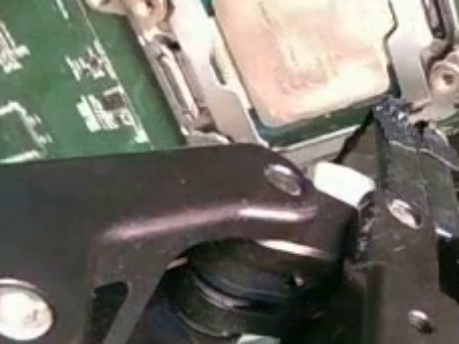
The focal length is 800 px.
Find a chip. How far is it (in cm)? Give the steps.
Location: (300, 25)
Edges: (234, 68), (389, 6)
Apparent span = √((389 − 234)² + (68 − 6)²) = 167 px
Actual span ≈ 4.5 cm
Depth = focal length × actual span / apparent span = 800 × 4.5 / 167 = 21.6 cm
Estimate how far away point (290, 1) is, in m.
0.21
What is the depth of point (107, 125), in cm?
23.4
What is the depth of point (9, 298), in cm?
7.0
